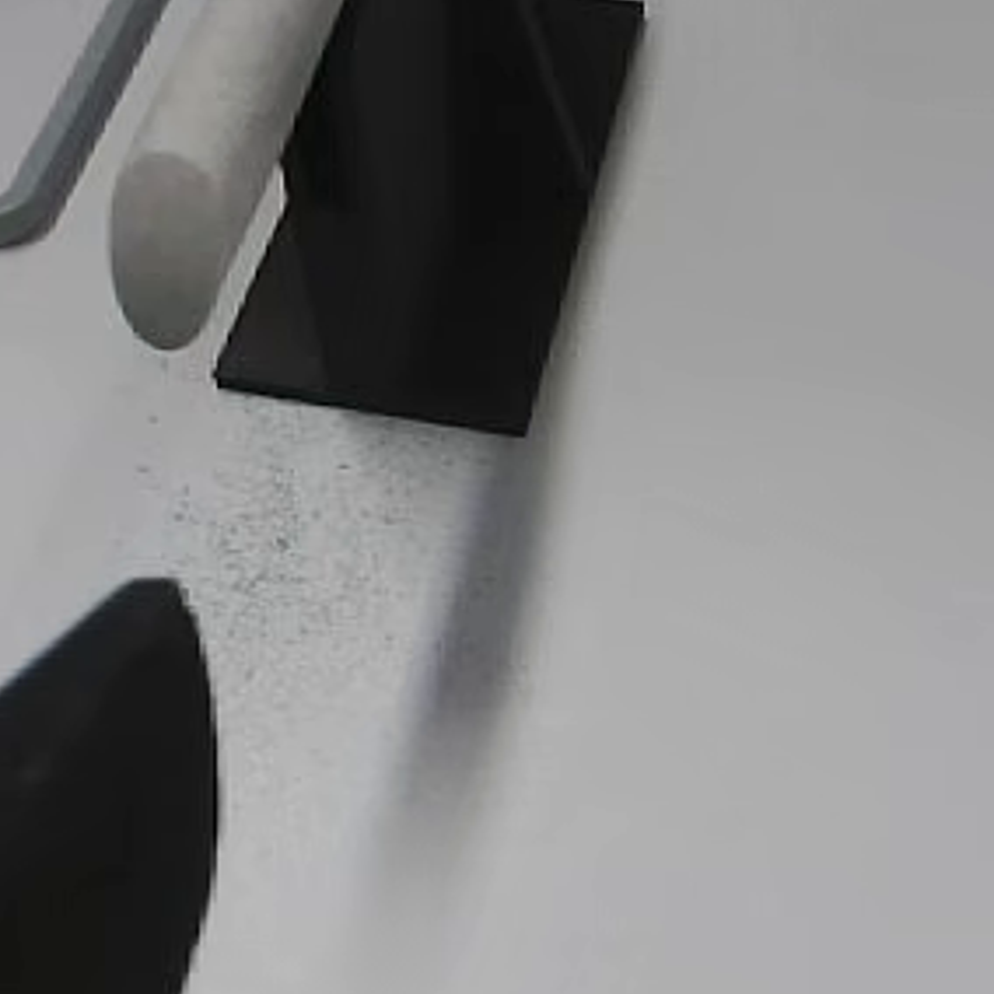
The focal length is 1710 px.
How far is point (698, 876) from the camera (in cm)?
35.2
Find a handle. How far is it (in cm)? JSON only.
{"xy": [194, 176], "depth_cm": 26.3}
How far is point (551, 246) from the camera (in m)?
0.447
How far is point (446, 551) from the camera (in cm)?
39.7
